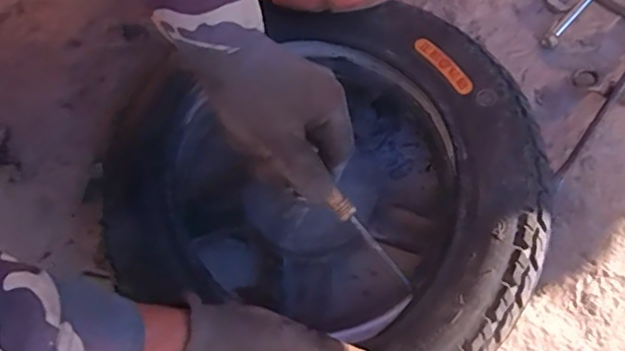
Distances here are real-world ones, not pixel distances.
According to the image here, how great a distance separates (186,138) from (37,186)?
0.161m

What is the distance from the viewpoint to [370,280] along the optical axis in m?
0.516

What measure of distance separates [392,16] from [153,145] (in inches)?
9.56

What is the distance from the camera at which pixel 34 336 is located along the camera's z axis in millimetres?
337

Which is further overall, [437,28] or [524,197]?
[437,28]

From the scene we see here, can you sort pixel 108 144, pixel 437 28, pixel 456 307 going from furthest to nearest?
pixel 108 144, pixel 437 28, pixel 456 307

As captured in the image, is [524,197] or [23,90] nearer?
[524,197]

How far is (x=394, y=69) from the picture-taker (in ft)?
1.673

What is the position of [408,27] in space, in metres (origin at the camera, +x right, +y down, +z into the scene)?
(0.087, -0.133, 0.508)

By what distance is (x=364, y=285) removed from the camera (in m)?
0.516

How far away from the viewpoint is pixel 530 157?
0.429 meters

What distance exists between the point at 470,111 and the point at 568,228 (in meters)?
0.162

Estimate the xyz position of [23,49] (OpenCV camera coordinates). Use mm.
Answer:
(-290, -129, 611)

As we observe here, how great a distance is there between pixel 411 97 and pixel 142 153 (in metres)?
0.246

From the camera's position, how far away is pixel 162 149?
0.519m

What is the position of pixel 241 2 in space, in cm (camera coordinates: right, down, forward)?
(-4.4, -11.1, 37.3)

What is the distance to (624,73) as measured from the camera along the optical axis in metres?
0.543

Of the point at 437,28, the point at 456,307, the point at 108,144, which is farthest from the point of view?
the point at 108,144

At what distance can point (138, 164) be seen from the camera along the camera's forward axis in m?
0.521

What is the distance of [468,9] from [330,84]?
26.5 centimetres

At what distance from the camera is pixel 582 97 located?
54.3cm

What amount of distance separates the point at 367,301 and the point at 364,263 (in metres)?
0.034

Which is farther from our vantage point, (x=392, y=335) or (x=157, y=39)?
(x=157, y=39)
